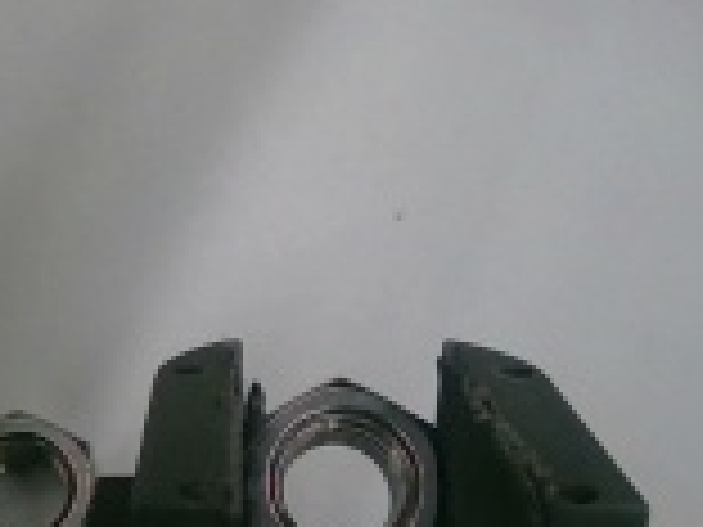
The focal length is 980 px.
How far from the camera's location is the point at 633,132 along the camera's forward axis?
0.192m

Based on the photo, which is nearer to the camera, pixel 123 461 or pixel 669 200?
pixel 123 461

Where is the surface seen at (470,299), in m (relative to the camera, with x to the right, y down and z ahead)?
(0.020, 0.006, 0.169)

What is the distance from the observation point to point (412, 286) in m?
0.168

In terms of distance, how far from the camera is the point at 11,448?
13.4 cm

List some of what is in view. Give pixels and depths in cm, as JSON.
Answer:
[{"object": "steel hex nut", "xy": [344, 493], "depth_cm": 14.0}]

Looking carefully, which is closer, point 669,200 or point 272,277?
point 272,277

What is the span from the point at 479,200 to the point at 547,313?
2.4cm

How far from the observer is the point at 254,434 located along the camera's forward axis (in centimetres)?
9.1

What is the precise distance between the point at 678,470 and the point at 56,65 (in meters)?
0.127

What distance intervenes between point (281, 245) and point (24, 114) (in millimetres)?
50

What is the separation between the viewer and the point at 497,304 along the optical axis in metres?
0.170

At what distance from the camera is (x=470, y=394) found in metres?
0.094

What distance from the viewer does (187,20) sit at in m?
0.183

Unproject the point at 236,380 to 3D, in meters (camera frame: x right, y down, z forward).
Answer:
(-0.011, 0.012, 0.095)

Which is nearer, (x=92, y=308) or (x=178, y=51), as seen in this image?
(x=92, y=308)

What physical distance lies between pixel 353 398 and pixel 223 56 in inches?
4.11

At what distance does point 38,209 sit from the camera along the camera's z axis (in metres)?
0.160
